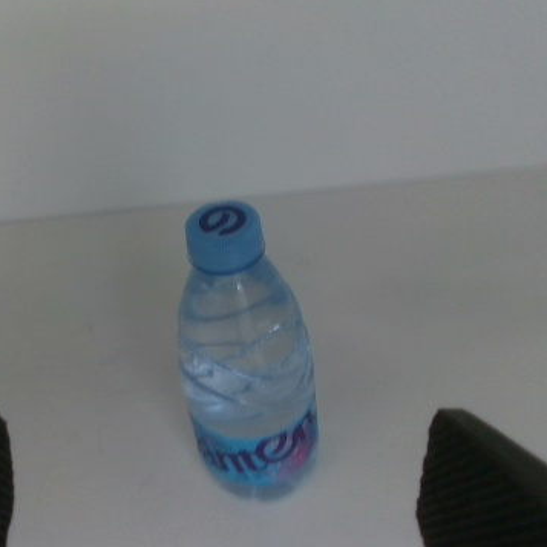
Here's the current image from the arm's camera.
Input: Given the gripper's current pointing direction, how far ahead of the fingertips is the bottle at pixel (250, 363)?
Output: 160 millimeters.
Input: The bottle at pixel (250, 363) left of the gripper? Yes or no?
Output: No.
